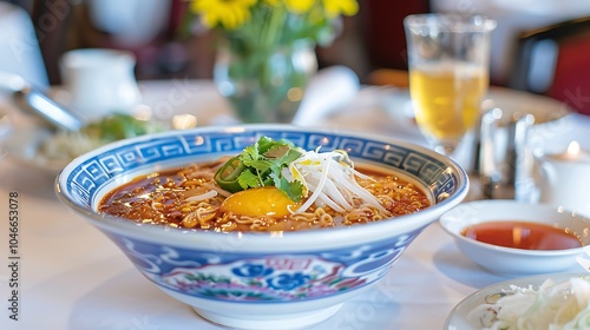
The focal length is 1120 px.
Give the depth of the white teapot located at <99, 81> relative to the camera. I need it in m. Round it.
1.16 m
Does the white teapot located at <99, 81> fit in 0.07 m of space side to side? Return a boolean.
False
Depth of the glass vase from the viewer in m? Round it.
1.10 m
the drinking glass how wide
I need it in m. Round it.
0.07 m
How wide does the glass vase measure in m? Round it.
0.10 m
Range to the drinking glass in m? Round it.
0.97 m
What's the 3D distance the drinking glass located at <447, 74> to the white teapot located at <99, 81> in m? Round it.
0.39 m
